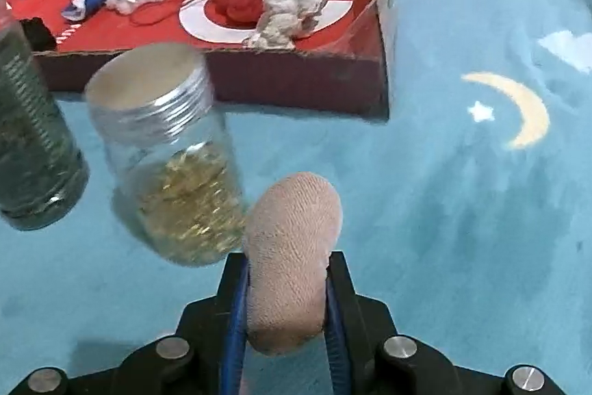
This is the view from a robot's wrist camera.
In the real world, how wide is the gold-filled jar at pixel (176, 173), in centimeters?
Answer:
4.2 cm
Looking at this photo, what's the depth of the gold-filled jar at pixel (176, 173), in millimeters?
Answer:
133 mm
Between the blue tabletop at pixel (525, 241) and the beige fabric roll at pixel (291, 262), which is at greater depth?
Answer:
The blue tabletop
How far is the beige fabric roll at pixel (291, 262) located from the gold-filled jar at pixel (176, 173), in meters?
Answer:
0.052 m
